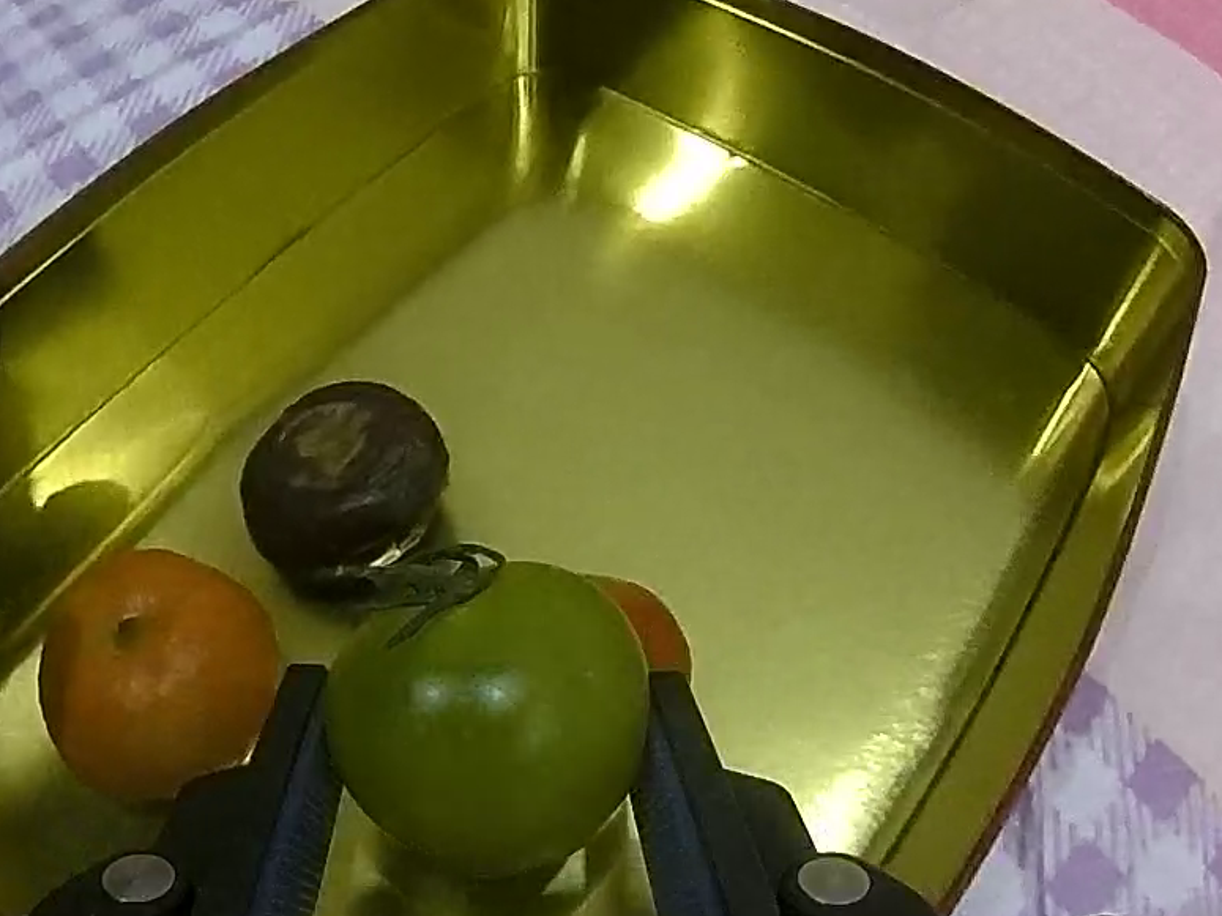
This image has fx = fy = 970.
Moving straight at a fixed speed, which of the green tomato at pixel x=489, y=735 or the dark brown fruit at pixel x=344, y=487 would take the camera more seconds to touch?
the dark brown fruit
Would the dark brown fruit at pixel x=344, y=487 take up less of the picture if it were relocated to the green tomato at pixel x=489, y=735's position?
no
